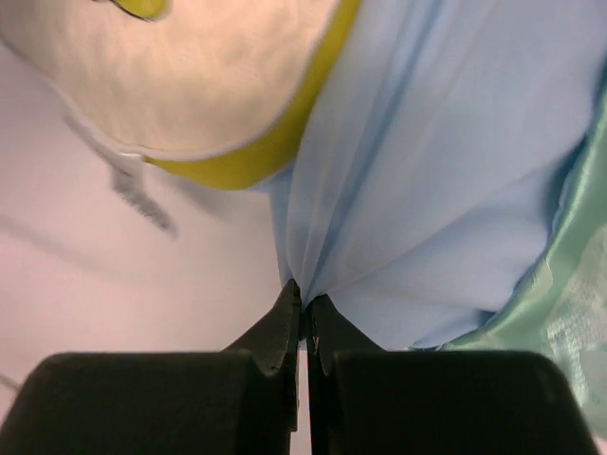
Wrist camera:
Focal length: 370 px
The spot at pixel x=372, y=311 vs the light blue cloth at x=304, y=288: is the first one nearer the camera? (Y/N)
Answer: N
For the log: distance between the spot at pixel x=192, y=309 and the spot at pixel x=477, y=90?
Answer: Roughly 0.240 metres in a straight line.
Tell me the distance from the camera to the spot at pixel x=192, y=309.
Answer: I'd estimate 0.287 metres.
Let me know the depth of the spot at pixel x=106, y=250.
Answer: 0.298 metres from the camera.
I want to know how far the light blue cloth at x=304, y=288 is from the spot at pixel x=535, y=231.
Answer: Best guess: 0.143 metres.
